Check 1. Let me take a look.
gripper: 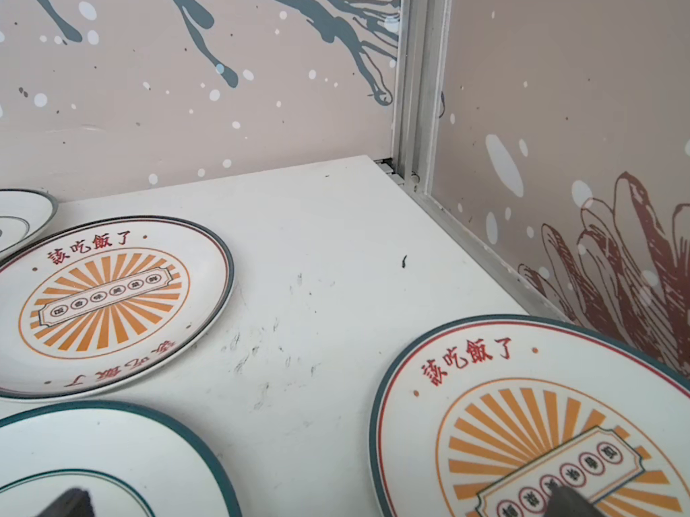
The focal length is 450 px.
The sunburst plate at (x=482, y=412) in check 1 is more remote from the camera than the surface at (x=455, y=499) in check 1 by 3.6 cm.
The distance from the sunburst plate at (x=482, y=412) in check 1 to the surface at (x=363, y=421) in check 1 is 6.3 cm.
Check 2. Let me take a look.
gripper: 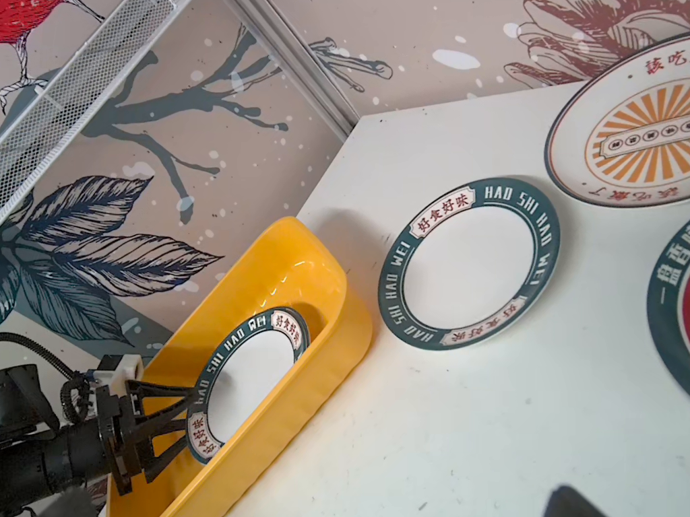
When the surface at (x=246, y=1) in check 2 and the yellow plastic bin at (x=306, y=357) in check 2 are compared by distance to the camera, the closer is the yellow plastic bin at (x=306, y=357) in check 2.
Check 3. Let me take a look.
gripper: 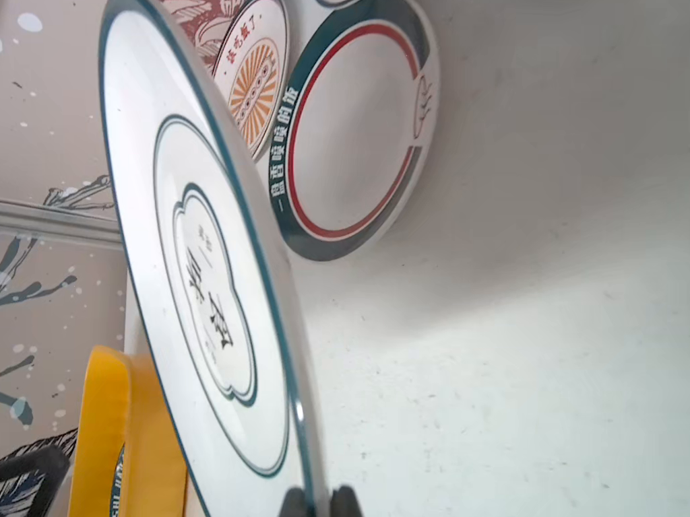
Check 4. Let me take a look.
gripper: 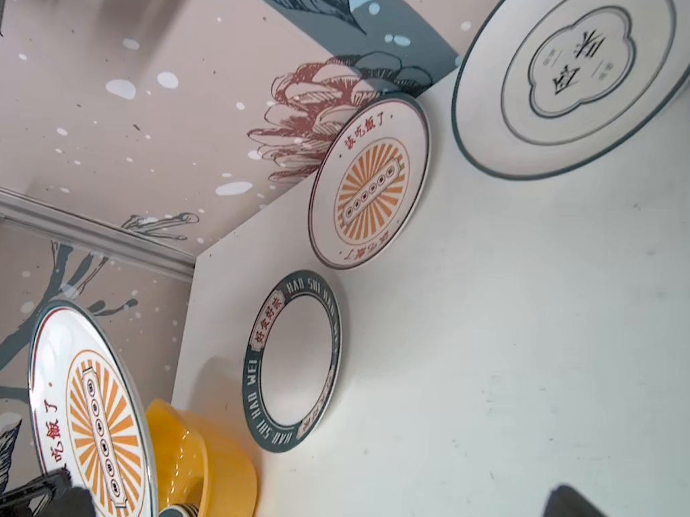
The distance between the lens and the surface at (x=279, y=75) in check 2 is 75.7 cm.
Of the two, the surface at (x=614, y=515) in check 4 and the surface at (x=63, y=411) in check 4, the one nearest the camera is the surface at (x=614, y=515) in check 4.
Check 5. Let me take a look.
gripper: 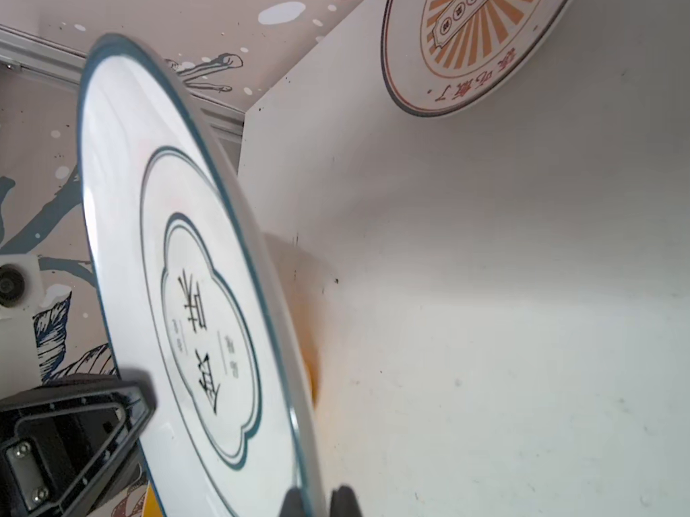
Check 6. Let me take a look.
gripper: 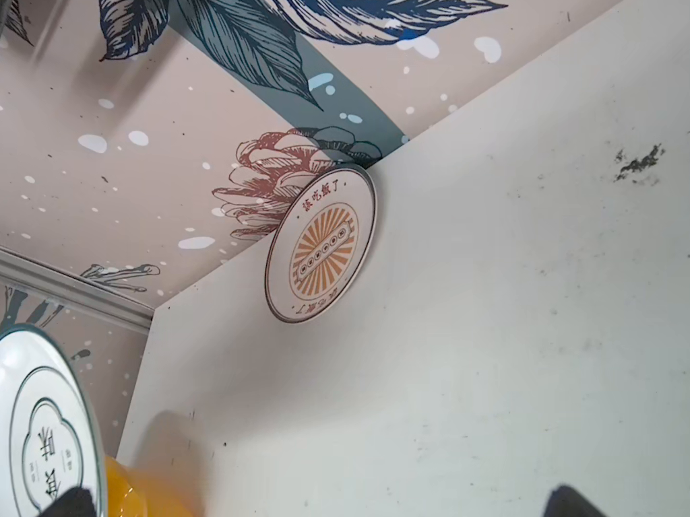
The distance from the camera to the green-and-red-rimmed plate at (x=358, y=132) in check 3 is 32.2 cm.
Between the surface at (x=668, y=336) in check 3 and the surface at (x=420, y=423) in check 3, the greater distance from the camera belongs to the surface at (x=420, y=423) in check 3.
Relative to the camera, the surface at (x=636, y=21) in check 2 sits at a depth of 42.8 cm.
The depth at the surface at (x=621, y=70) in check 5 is 21.6 cm.
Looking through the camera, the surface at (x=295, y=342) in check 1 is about 29.0 cm away.
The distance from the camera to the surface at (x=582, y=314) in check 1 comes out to 36.8 cm.
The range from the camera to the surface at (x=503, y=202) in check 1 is 42.6 cm.
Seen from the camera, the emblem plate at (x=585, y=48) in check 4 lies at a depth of 32.8 cm.
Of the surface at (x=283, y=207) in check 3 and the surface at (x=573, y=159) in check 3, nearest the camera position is the surface at (x=573, y=159) in check 3.
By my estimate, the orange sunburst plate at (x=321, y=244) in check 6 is 51.2 cm from the camera.
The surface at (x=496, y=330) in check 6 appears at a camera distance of 32.6 cm.
